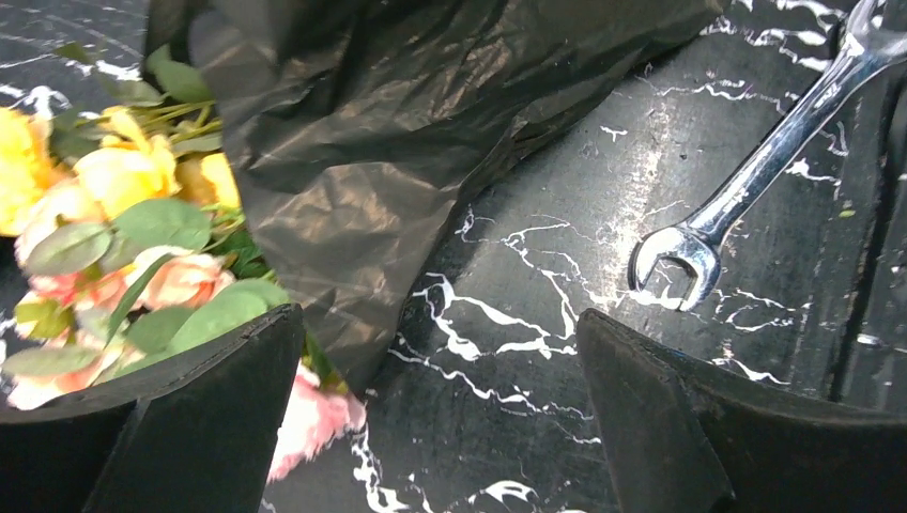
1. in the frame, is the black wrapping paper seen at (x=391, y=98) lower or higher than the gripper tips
higher
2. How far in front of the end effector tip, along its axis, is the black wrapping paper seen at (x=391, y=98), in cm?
approximately 14.7 centimeters
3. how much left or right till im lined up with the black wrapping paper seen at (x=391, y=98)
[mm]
left by 27 millimeters
